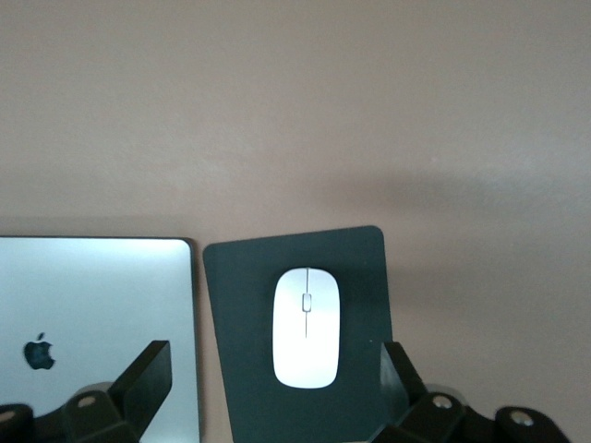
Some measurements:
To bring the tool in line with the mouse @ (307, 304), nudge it right.
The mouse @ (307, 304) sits 30.7 cm from the camera.
